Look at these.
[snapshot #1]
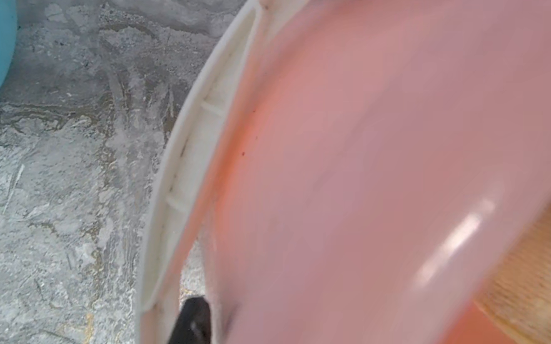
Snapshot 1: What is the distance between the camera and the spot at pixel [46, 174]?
10.5 inches

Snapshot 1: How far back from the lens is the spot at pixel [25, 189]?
10.4 inches

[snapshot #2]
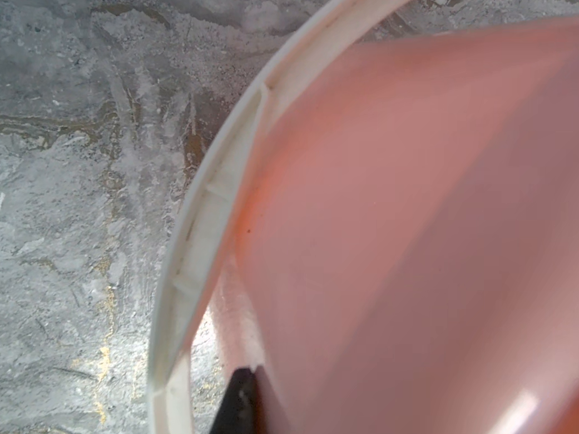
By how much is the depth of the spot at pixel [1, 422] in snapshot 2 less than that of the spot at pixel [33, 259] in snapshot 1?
2.1 inches

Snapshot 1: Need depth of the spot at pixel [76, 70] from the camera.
10.7 inches

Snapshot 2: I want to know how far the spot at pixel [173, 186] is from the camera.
8.3 inches

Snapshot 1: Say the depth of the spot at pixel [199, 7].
11.7 inches

